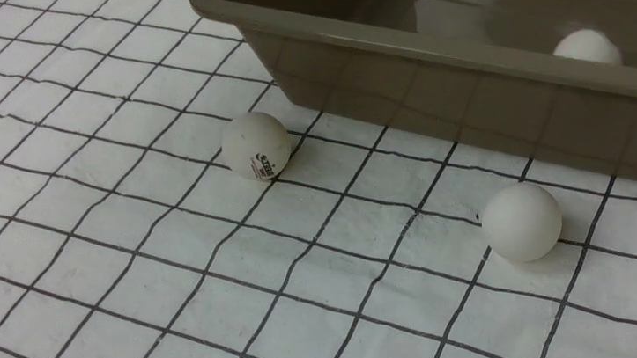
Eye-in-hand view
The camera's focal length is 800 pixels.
how wide would u say the ball near 522,218 is
Round it.
Roughly 4 cm.
What depth does the camera see the ball near 522,218 at? Round it.
Roughly 39 cm.
